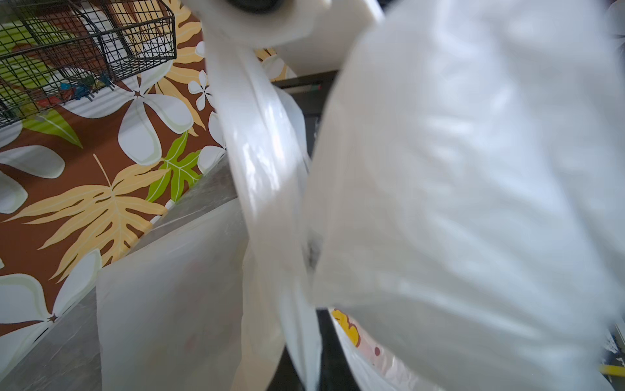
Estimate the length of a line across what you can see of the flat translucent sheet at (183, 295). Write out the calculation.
Physical size ≈ 24.1 cm
Opposite edges: (96, 295), (242, 295)
Apparent size = 242 - 96 = 146 px
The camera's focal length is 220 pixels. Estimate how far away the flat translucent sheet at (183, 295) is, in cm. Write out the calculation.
Distance = focal length * physical size / apparent size = 220 * 24.1 / 146 = 36.3 cm
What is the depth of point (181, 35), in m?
0.52
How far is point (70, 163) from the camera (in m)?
0.38
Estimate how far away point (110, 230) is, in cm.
44.6
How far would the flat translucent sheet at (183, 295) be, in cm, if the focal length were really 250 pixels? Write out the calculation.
Distance = focal length * physical size / apparent size = 250 * 24.1 / 146 = 41.3 cm
